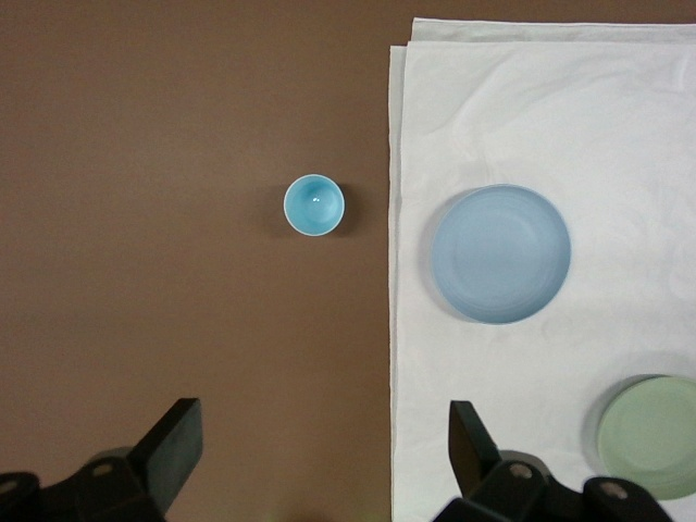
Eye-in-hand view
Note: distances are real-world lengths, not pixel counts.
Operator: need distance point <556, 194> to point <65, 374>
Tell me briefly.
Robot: From point <556, 194> to point <65, 374> it is 0.782 meters.
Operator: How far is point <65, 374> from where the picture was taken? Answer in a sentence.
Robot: From where the picture was taken, point <65, 374> is about 0.645 meters away.
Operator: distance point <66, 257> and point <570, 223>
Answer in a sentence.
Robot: The segment joining point <66, 257> and point <570, 223> has a length of 0.738 meters.
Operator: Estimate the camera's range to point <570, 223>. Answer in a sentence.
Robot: The distance between the camera and point <570, 223> comes out to 0.600 meters.
